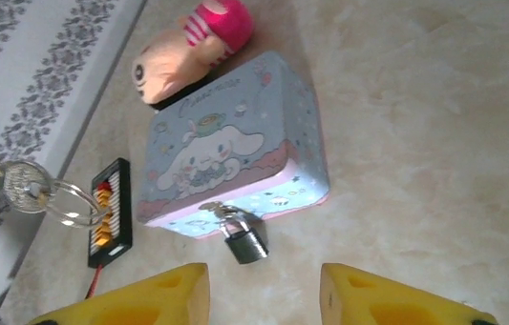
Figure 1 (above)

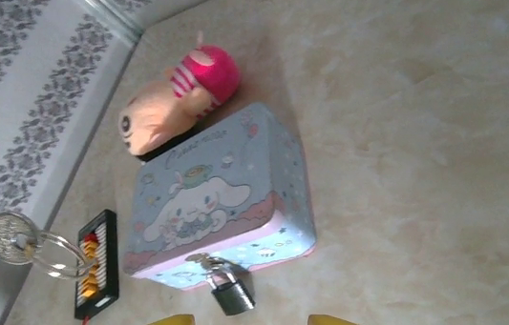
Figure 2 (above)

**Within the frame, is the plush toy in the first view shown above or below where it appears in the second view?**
Above

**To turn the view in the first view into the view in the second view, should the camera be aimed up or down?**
Up

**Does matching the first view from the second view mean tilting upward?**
No

